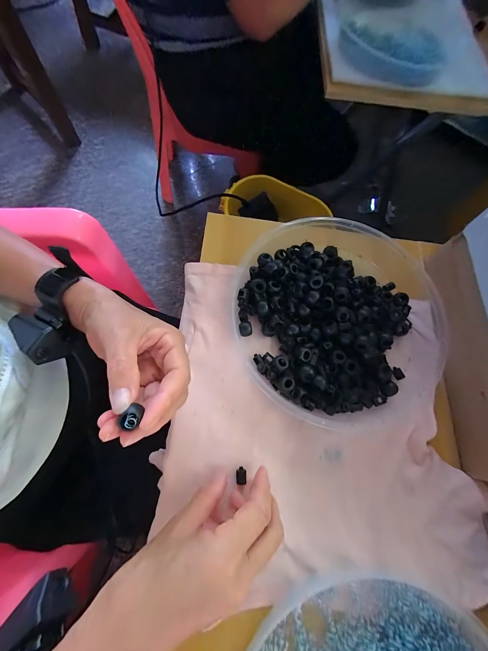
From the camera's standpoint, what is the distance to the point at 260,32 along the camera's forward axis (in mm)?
454

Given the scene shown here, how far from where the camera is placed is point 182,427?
0.260 meters

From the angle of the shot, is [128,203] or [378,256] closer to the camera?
[378,256]

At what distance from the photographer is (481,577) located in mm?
244

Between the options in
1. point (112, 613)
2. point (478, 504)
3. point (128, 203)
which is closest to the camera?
point (112, 613)

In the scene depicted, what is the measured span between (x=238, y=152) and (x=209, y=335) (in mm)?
578

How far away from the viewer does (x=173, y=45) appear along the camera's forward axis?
0.477 meters

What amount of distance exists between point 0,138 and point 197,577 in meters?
1.394

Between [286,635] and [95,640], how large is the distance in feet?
0.507

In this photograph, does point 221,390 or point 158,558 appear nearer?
point 158,558

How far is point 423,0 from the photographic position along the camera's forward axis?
52.2 cm

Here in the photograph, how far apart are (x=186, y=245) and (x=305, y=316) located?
745 mm

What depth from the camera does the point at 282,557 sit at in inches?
9.04

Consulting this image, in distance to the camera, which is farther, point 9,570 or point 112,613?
point 9,570

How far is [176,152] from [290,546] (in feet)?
3.886

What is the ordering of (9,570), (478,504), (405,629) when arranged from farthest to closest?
(9,570) → (478,504) → (405,629)

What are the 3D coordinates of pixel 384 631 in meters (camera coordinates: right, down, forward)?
(0.118, 0.256, 0.215)

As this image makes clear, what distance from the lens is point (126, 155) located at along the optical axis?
0.984 meters

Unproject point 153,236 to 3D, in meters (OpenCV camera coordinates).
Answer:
(-0.325, -0.317, 0.918)

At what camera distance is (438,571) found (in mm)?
234

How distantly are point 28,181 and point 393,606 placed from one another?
135.2 centimetres

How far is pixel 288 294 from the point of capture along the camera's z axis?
0.959 ft

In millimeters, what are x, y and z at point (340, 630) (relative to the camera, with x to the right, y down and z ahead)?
(81, 255, 214)
